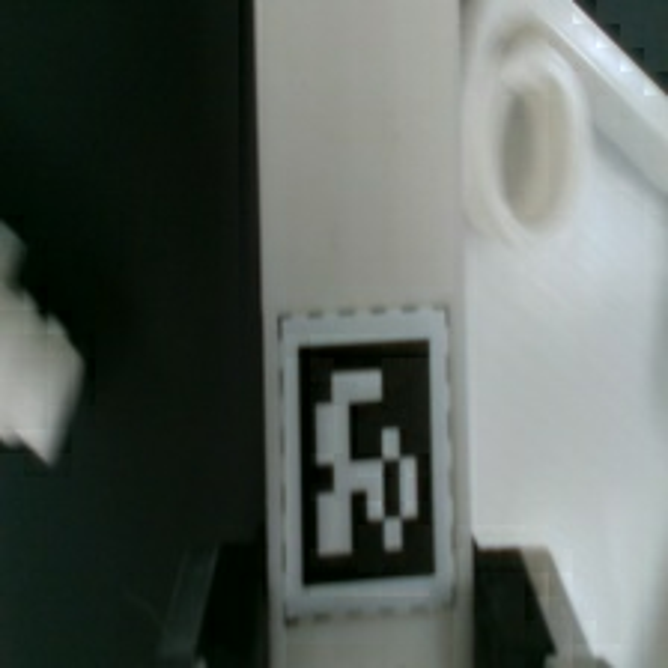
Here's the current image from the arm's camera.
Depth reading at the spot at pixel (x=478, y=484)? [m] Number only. 0.176
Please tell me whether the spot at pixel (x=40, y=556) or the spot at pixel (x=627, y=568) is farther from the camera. spot at pixel (x=627, y=568)
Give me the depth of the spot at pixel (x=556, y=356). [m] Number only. 0.174
